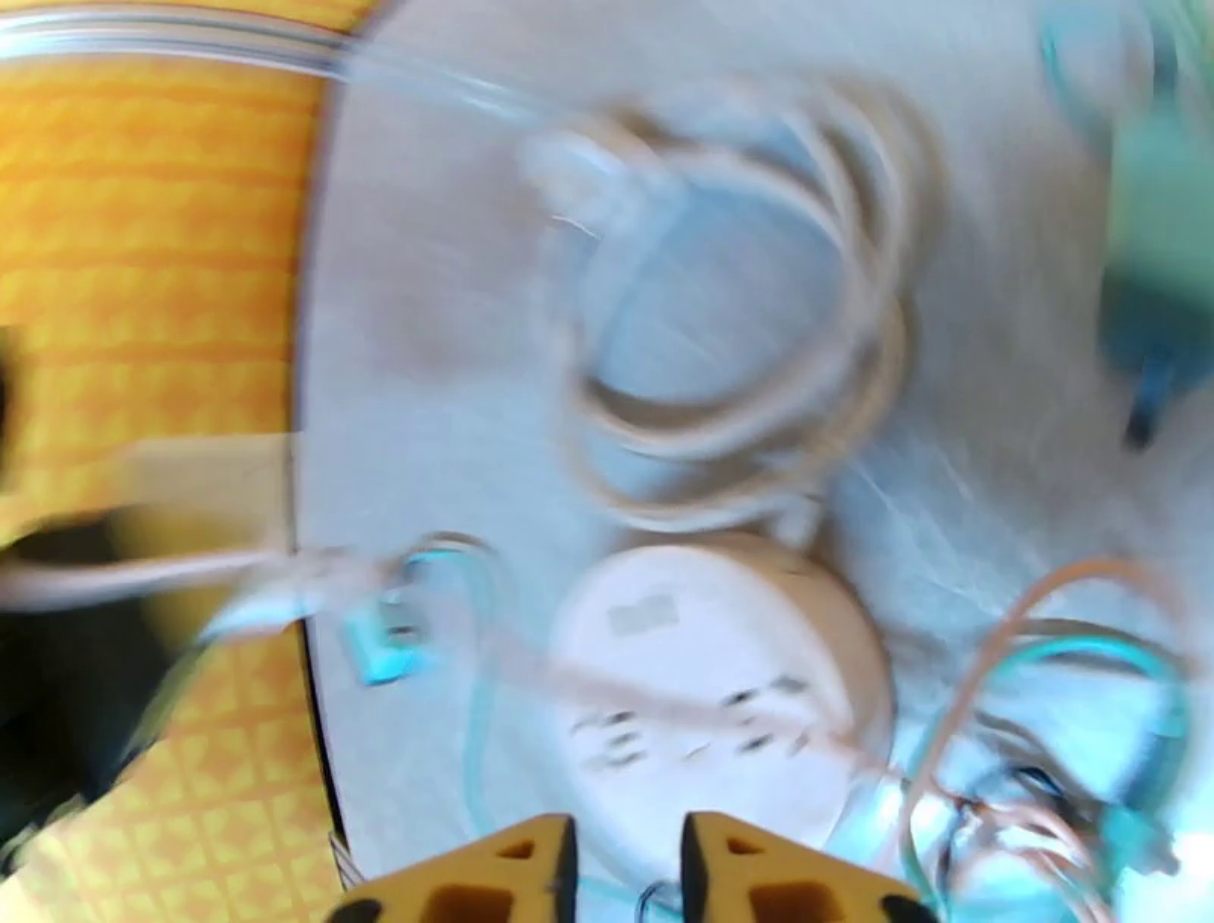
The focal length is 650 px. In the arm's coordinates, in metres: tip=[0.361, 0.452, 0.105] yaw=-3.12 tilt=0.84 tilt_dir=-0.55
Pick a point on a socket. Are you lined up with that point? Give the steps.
Socket: pixel (721, 691)
Spot straight below the gripper: (825, 699)
Gap right in the picture ≈ -0.029 m
Gap up in the picture ≈ -0.004 m
Picture right, in the arm's axes = (cos(yaw), sin(yaw)) = (cos(-3.12), sin(-3.12)) = (-1.000, -0.022)
Picture up, in the arm's axes = (-sin(yaw), cos(yaw)) = (0.022, -1.000)
Move = gap right × picture right + gap up × picture up = -0.029 × (-1.000, -0.022) + (-0.004) × (0.022, -1.000) = (0.029, 0.005) m
Goal = tip + move = (0.361, 0.452) + (0.029, 0.005) = (0.390, 0.457) m
Length of the move = √(0.029² + 0.005²) = 0.029 m
Lined up (within 0.02 m)? 0.029 ≥ 0.02, so no
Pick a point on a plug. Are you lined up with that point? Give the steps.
Plug: pixel (380, 636)
Spot straight below the gripper: (825, 699)
Gap right in the picture ≈ -0.229 m
Gap up in the picture ≈ -0.032 m, ignoring height (the point only appears above the landing spot because of the viewpoint)
Picture right, in the arm's axes = (cos(yaw), sin(yaw)) = (cos(-3.12), sin(-3.12)) = (-1.000, -0.022)
Picture up, in the arm's axes = (-sin(yaw), cos(yaw)) = (0.022, -1.000)
Move = gap right × picture right + gap up × picture up = -0.229 × (-1.000, -0.022) + (-0.032) × (0.022, -1.000) = (0.228, 0.037) m
Goal = tip + move = (0.361, 0.452) + (0.228, 0.037) = (0.589, 0.489) m
Length of the move = √(0.228² + 0.037²) = 0.231 m
Lined up (within 0.02 m)? 0.231 ≥ 0.02, so no
